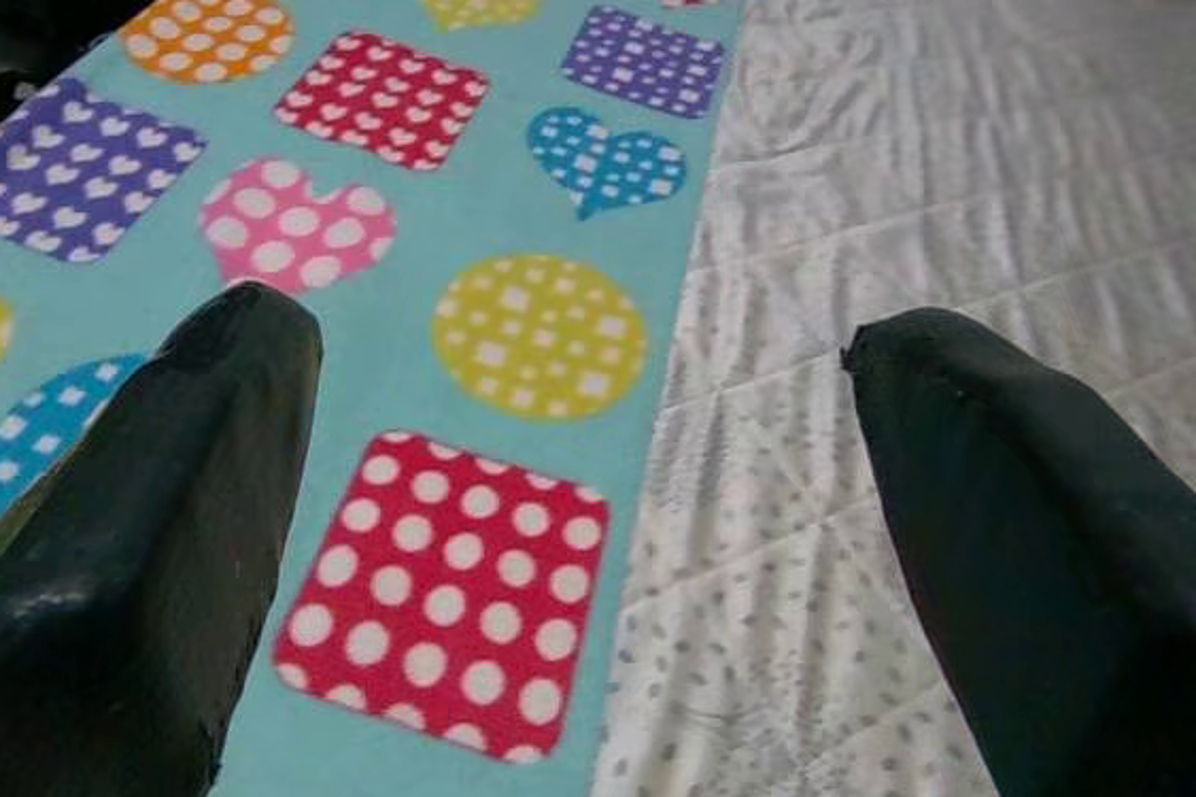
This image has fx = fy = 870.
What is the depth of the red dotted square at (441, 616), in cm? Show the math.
Physical size: about 13.8 cm
Opposite edges: (406, 723), (494, 461)
Size in pixels = sqrt((494 - 406)^2 + (723 - 461)^2) = 276 px
Distance = focal length * physical size / size in pixels = 870 * 13.8 / 276 = 43.5 cm
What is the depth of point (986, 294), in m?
0.64
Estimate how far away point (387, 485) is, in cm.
45.0
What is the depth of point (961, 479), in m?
0.08
